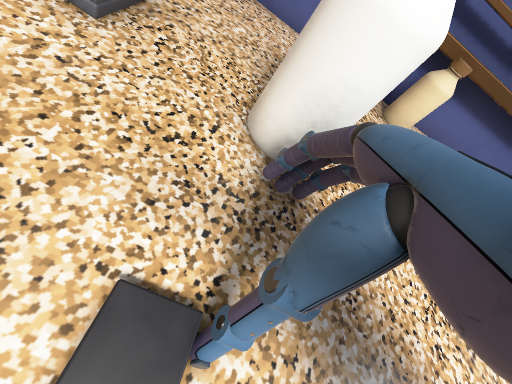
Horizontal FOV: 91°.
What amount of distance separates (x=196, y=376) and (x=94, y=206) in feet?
0.372

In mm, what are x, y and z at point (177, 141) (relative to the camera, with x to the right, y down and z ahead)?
(-66, -42, 211)

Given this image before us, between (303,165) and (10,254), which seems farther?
(303,165)

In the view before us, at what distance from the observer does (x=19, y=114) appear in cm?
15.9

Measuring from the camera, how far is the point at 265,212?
0.219 m

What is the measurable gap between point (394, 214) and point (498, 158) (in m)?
0.744

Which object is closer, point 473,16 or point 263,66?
point 263,66

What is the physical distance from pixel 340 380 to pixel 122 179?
0.670 ft

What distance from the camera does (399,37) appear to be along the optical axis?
158 millimetres

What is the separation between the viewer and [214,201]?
0.651ft

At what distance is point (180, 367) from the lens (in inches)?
4.87

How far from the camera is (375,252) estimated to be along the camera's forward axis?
7.9 centimetres

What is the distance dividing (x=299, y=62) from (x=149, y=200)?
0.154 metres

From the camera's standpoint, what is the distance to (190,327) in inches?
5.30

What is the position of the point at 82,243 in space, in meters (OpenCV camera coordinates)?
(-0.097, 0.029, 0.140)

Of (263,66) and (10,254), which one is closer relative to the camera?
(10,254)

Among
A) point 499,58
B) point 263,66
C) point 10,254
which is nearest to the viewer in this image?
point 10,254

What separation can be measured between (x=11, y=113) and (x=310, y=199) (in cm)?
23.9

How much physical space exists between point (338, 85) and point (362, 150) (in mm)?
102

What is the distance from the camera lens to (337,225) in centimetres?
8.5

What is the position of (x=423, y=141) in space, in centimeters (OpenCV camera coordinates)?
(6.0, -1.8, 9.1)

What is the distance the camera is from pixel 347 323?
7.96 inches

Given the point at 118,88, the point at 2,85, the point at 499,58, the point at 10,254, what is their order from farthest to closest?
the point at 499,58, the point at 118,88, the point at 2,85, the point at 10,254
